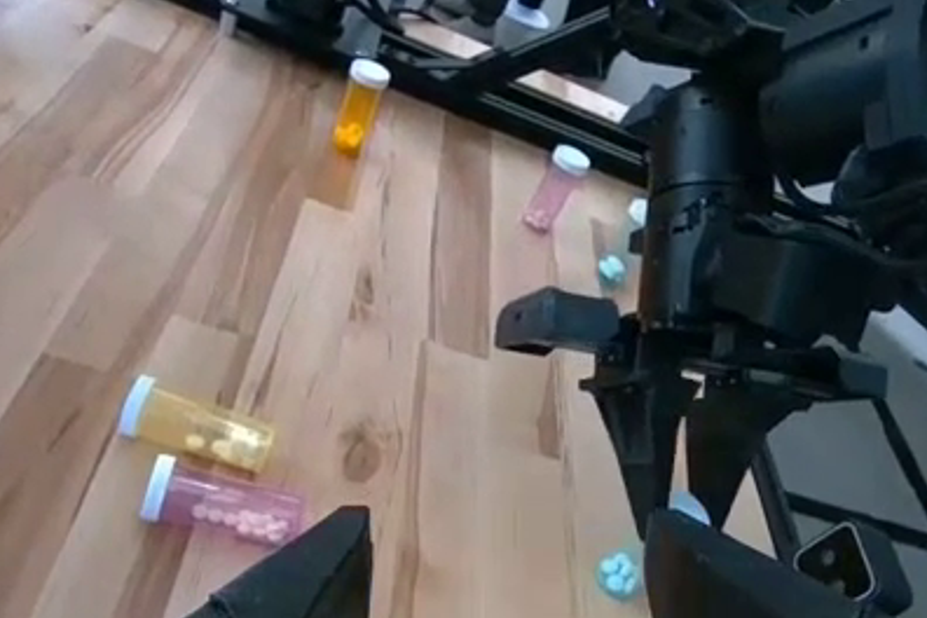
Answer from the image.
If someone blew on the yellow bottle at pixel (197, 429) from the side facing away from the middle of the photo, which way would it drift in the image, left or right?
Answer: Right.
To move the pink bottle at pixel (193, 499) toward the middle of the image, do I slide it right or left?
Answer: Right.
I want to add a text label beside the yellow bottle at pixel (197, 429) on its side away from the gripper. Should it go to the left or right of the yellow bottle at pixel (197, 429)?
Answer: Left.
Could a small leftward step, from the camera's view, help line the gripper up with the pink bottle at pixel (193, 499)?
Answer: Yes.
